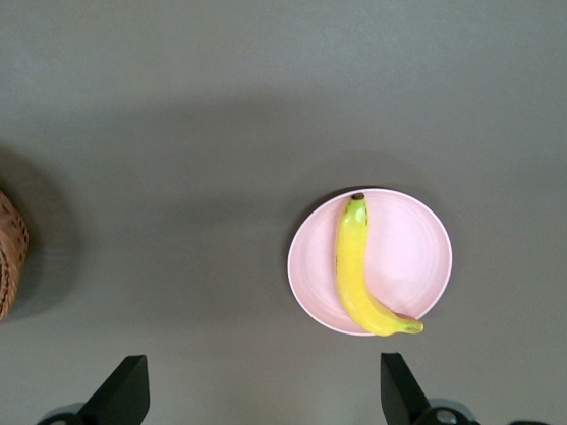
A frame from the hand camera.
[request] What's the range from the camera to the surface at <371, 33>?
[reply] 40.8 centimetres.
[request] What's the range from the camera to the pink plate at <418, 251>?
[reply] 48.4 centimetres.
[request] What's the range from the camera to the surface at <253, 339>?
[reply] 54.5 centimetres.
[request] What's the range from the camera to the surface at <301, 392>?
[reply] 57.4 centimetres.
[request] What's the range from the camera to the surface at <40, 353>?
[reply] 56.8 centimetres.
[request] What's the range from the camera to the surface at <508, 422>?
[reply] 57.9 centimetres.
